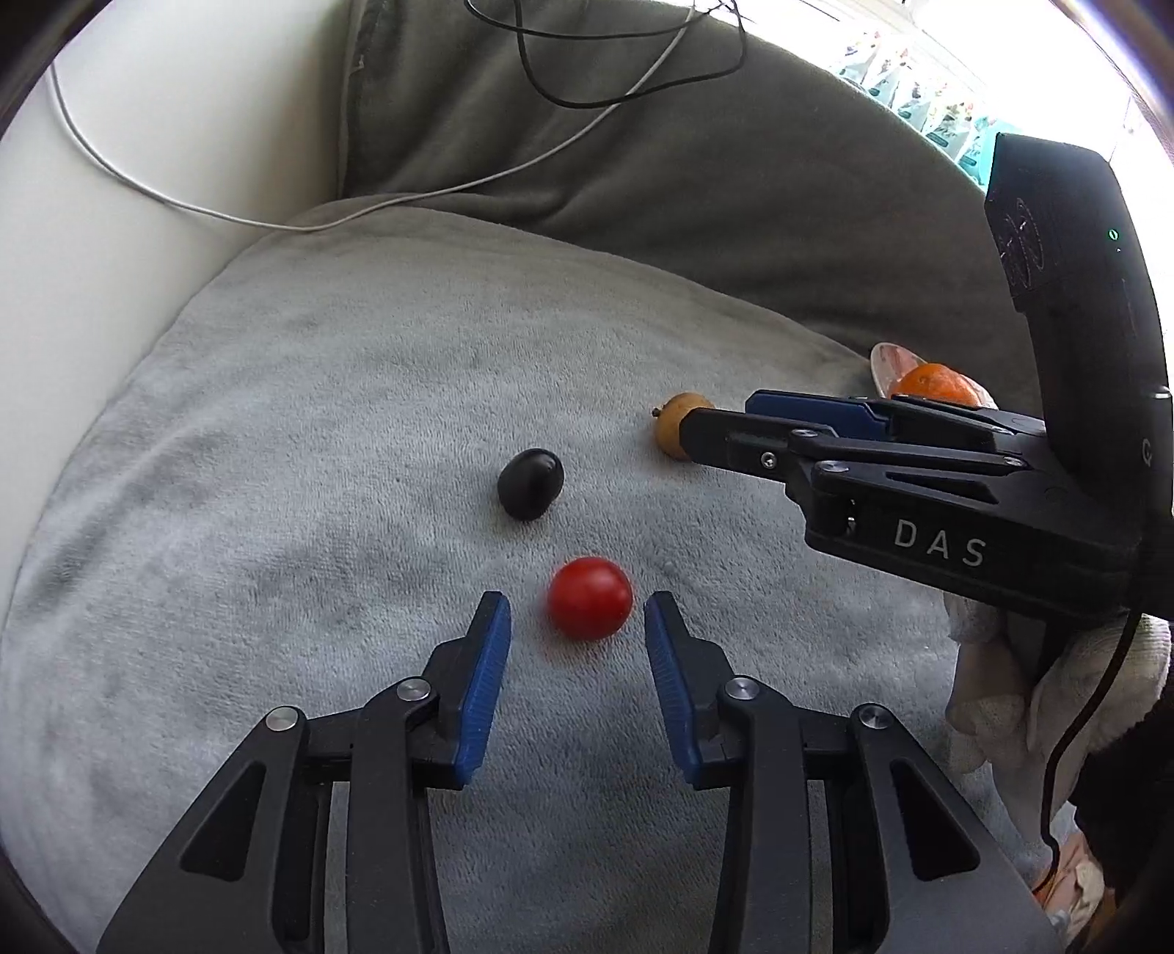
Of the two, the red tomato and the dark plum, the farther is the dark plum.
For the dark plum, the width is 0.8 inches.
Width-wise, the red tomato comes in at 1.0 inches.
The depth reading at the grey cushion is 5.5 inches.
